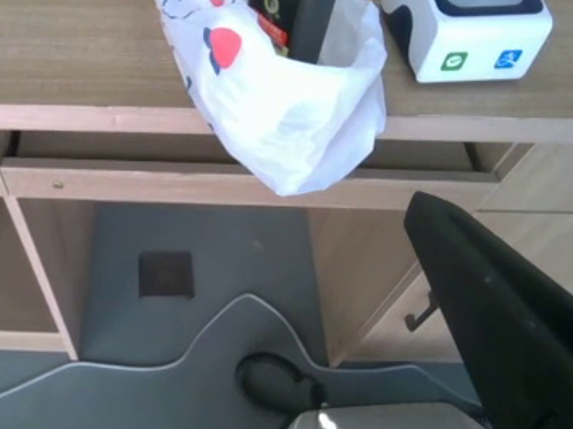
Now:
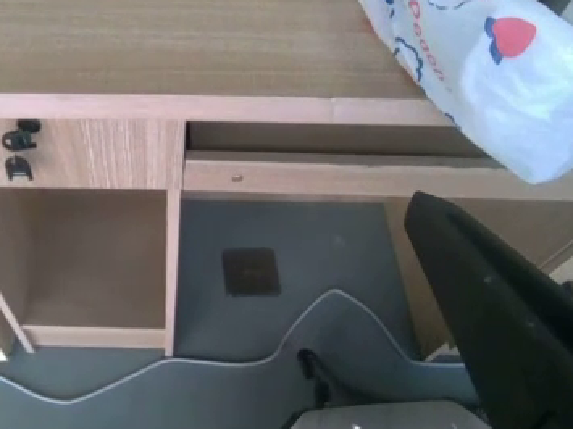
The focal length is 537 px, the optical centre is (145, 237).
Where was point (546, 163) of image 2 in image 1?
[288, 175]
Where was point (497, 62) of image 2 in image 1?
[217, 72]
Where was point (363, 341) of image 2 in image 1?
[271, 346]
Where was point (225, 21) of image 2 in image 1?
[27, 28]
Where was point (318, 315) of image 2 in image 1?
[228, 319]
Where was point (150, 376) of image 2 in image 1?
[57, 380]
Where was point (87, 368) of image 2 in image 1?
out of view
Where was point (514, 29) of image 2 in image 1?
[224, 40]
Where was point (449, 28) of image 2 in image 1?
[183, 37]
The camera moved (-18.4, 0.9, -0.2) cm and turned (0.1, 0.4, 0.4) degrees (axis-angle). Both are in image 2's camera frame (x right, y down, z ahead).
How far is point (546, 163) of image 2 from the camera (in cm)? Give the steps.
Same point in image 1: (288, 175)
Lens distortion: small
With the camera's turn undone = (288, 175) rotated by (-0.1, -0.4, -0.4) degrees = (284, 175)
Disparity in x = 284 - 546 = -262 px
Pixels from centre = 284 - 145 = 139 px
Depth = (focal length * move right - pixels from centre * move ahead) / disparity = (537 * (-18.4) - 139 * (-0.2)) / (-262) = (-9880.8 - (-27.8)) / (-262) = -9853 / (-262) = 37.6 cm
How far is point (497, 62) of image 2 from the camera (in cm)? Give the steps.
Same point in image 1: (217, 72)
Lens distortion: small
With the camera's turn undone = (217, 72) rotated by (-0.1, -0.4, -0.4) degrees = (212, 73)
Disparity in x = 212 - 497 = -285 px
Pixels from centre = 212 - 145 = 67 px
Depth = (focal length * move right - pixels from centre * move ahead) / disparity = (537 * (-18.4) - 67 * (-0.2)) / (-285) = (-9880.8 - (-13.4)) / (-285) = -9867.4 / (-285) = 34.6 cm
